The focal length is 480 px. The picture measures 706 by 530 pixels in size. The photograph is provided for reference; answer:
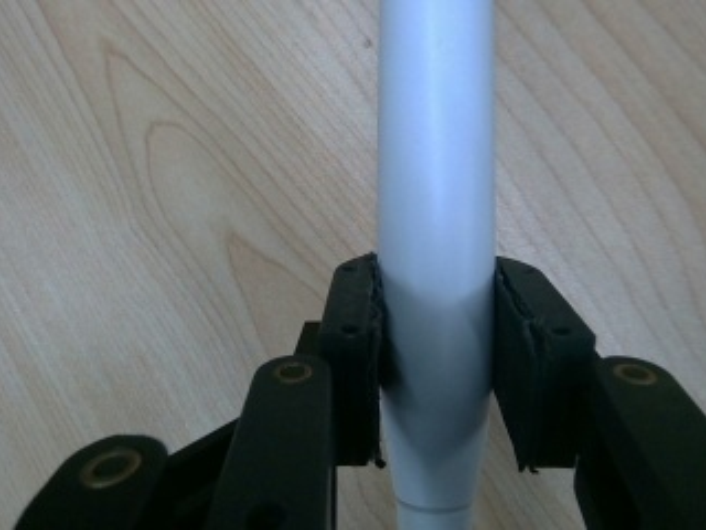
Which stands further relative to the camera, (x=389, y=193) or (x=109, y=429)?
(x=109, y=429)

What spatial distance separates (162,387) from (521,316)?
0.108m

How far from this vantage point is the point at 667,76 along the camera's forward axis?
123 mm

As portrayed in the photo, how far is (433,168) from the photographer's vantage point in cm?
8.5

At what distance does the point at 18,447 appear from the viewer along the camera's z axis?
0.149 meters

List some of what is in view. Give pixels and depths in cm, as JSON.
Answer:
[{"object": "tube", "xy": [437, 166], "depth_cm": 8.5}]

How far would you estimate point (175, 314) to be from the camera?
0.468 ft

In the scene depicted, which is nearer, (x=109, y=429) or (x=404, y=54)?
(x=404, y=54)

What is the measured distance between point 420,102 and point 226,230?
7.7cm

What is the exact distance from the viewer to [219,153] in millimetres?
144

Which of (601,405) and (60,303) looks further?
(60,303)

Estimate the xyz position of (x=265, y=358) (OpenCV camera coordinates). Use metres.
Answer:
(-0.024, 0.026, 0.137)

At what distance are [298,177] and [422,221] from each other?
62mm

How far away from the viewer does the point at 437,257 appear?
8.6cm

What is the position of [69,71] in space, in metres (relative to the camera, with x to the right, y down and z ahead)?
(-0.087, -0.059, 0.154)

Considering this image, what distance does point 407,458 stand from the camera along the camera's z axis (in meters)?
0.092

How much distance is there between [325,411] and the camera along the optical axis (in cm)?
6.3
